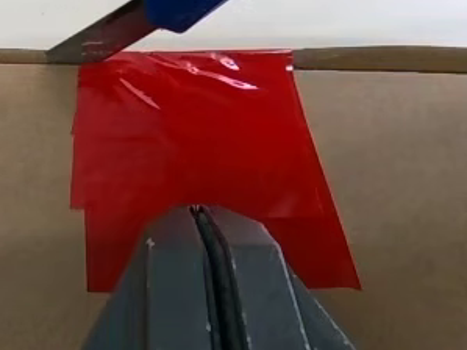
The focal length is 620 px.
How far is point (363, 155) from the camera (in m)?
0.119
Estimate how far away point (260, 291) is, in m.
0.067
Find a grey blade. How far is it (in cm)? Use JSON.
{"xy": [122, 27], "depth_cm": 13.2}
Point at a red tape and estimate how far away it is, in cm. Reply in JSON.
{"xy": [175, 128], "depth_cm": 12.4}
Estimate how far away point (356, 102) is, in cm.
12.8
